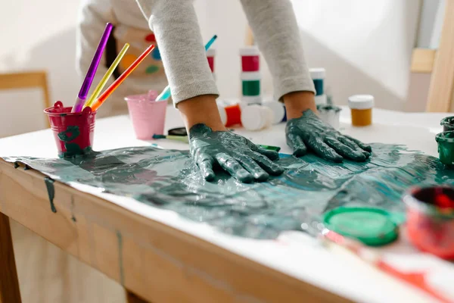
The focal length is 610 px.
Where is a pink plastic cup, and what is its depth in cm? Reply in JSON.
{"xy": [72, 129], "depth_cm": 81.8}
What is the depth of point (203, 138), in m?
0.772
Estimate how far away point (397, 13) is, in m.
1.258
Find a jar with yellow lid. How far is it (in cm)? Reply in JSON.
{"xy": [361, 109], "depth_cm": 97.2}
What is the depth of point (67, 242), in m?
0.711
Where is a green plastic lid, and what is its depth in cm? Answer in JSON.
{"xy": [362, 224], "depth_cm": 57.9}
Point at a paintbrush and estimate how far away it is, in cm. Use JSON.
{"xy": [91, 70], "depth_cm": 79.3}
